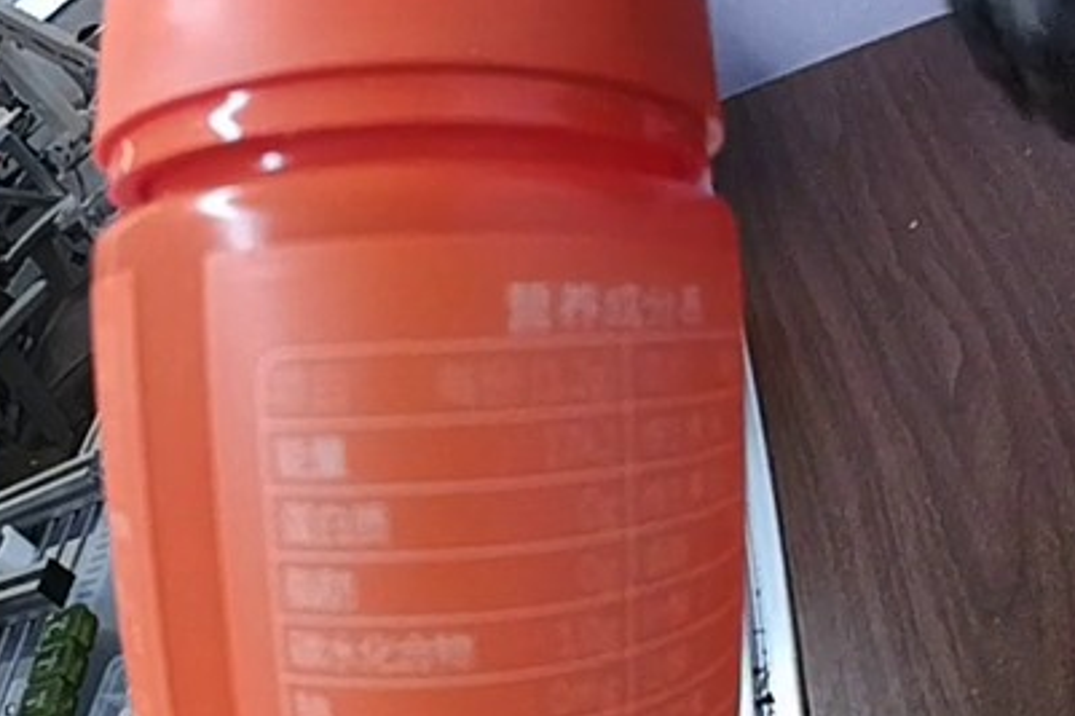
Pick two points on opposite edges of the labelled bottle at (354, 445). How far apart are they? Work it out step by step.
True span ~ 4.4 cm
Edges: (101, 448), (742, 441)
Span in the image = sqrt((742 - 101)**2 + (448 - 441)**2) = 641 px
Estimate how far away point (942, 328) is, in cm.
37.2
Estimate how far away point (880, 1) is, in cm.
58.3
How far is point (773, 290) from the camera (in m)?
0.45
